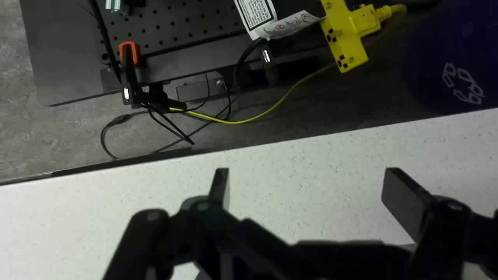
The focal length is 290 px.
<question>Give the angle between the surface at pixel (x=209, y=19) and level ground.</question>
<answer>6°.</answer>
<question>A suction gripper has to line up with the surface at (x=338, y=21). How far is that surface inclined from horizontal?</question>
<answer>1°.</answer>
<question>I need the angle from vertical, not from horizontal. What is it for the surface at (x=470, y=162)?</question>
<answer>90°.</answer>
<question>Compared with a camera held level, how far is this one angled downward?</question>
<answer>81°.</answer>
